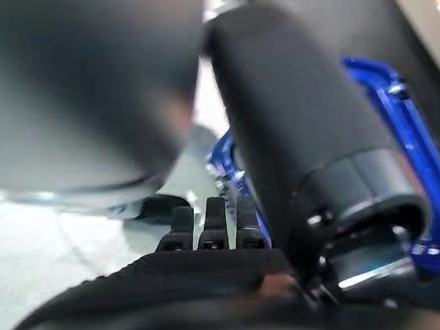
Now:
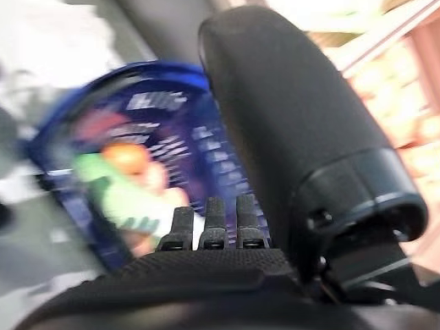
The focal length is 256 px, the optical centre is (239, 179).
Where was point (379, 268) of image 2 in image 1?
on the gripper
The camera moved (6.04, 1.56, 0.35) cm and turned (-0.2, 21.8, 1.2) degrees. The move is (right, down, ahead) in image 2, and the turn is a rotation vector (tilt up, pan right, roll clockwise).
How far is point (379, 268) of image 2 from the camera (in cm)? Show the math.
Same point in image 1: it moves with the camera, so can't triangulate
Estimated depth ≈ 5.5 cm
